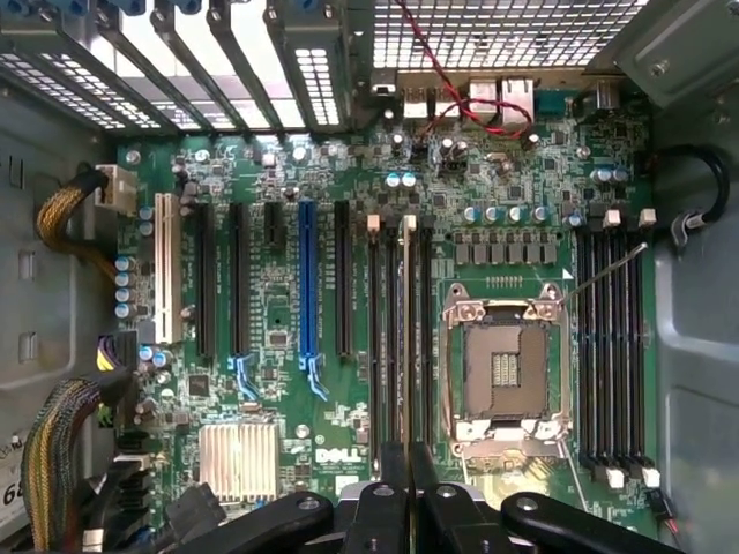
Taking 300 mm as the threshold, is the surface at column 329, row 69 beyond it from the camera?
a) No
b) Yes
a
Say how far the surface at column 464, row 247 is from the surface at column 676, row 211.
a) 301 mm
b) 120 mm
c) 190 mm
d) 76 mm
b
how far away is the surface at column 581, row 444 from the surface at column 122, row 23
a) 309 mm
b) 148 mm
a
For this image, determine the depth of the surface at column 464, row 247.
a) 176 mm
b) 267 mm
c) 116 mm
d) 404 mm
b
